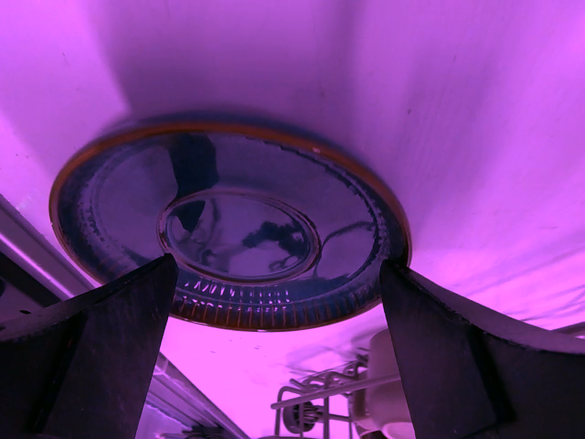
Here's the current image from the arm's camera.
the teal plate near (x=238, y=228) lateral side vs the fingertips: Left.
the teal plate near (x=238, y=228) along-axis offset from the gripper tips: 0.008 meters.
